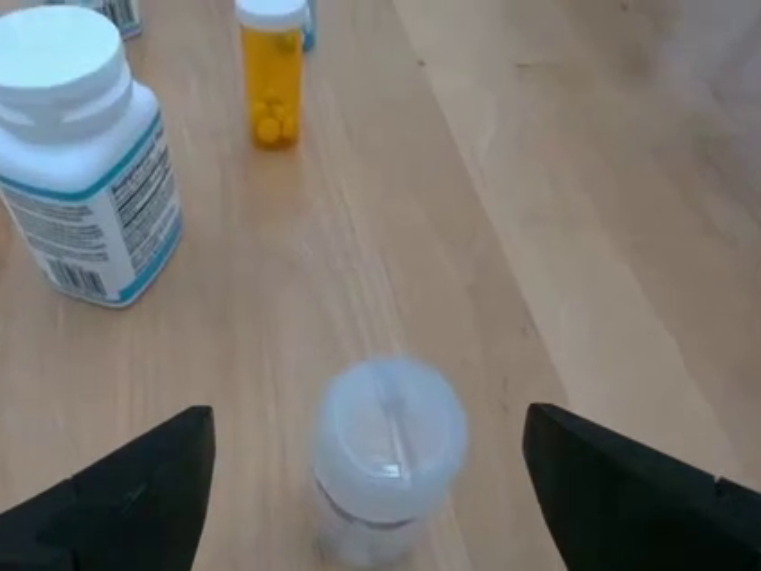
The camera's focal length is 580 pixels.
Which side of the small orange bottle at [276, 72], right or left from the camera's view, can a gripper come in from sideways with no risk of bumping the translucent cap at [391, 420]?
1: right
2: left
2
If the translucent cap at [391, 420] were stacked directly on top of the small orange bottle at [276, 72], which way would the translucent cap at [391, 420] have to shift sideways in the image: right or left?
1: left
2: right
1
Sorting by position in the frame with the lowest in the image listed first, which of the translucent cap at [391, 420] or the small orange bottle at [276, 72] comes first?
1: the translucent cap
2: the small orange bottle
1
